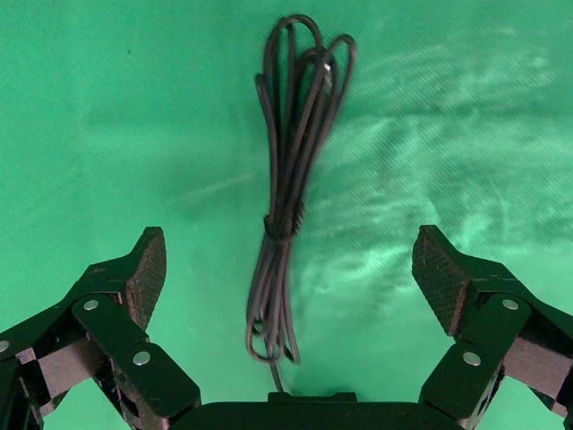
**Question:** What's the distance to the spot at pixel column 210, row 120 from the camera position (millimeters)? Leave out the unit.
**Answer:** 172

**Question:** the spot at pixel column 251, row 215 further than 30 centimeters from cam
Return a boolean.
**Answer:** false

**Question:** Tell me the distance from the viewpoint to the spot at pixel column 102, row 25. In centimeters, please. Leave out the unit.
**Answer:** 16.3

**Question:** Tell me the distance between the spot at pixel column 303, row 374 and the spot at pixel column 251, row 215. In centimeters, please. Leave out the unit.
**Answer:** 9.0

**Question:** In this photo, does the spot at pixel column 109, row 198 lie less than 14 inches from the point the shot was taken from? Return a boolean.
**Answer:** true

